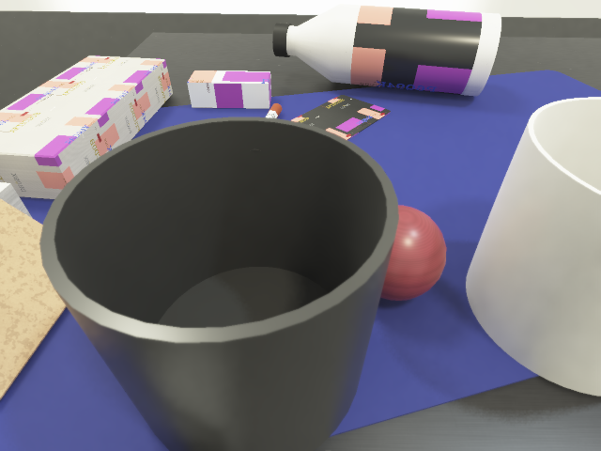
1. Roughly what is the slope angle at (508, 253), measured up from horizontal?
88 degrees.
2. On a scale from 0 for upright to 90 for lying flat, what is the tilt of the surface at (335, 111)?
90 degrees.
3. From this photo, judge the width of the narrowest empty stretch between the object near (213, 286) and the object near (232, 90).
15.0 cm.
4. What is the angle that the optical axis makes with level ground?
42 degrees.
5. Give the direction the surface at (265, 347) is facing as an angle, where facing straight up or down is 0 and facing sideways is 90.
90 degrees.
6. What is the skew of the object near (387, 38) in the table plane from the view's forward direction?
77 degrees.
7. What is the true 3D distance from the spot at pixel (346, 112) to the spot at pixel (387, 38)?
7.0 cm.
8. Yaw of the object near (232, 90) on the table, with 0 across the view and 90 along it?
1 degree.
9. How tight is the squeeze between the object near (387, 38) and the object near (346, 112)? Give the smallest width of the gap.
1.6 cm.
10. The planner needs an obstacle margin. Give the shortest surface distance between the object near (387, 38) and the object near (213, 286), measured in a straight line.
19.1 cm.
